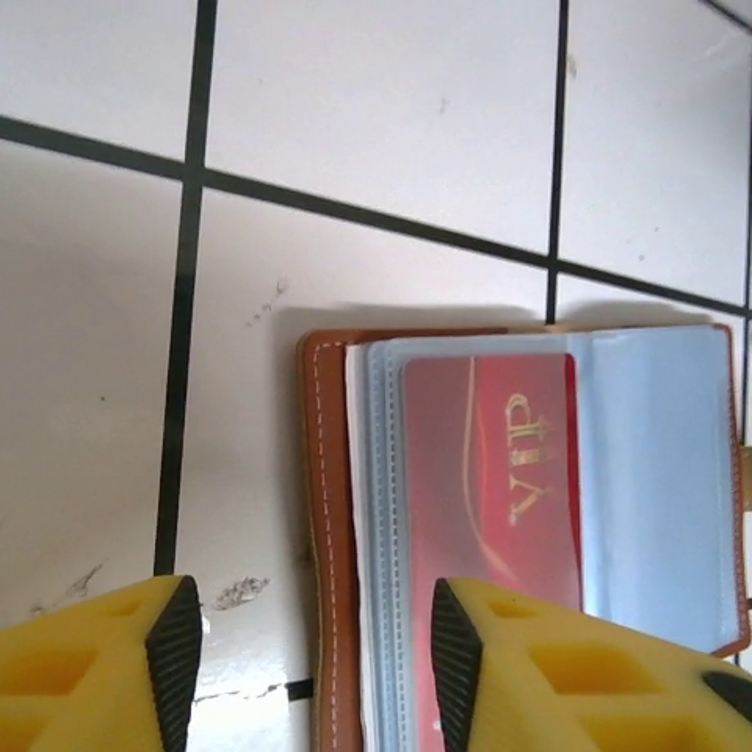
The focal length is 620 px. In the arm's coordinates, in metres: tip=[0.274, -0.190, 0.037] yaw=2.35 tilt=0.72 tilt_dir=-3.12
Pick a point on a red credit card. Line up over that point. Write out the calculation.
Red credit card: at (489, 422)
Spot straight below the gripper: (235, 561)
Gap right in the image: about 0.054 m
Gap up in the image: about 0.026 m
Image right, in the arm's axes = (cos(yaw), sin(yaw)) = (cos(2.35), sin(2.35)) = (-0.703, 0.711)
Image up, in the arm's axes = (-sin(yaw), cos(yaw)) = (-0.711, -0.703)
Move = gap right * image right + gap up * image up = 0.054 * (-0.703, 0.711) + 0.026 * (-0.711, -0.703) = (-0.056, 0.020) m
Target = tip + move = (0.274, -0.190) + (-0.056, 0.020) = (0.218, -0.170) m
Length of the move = sqrt((-0.056)^2 + 0.020^2) = 0.059 m
Lined up to begin with (within 0.02 m)? 0.059 >= 0.02, so no
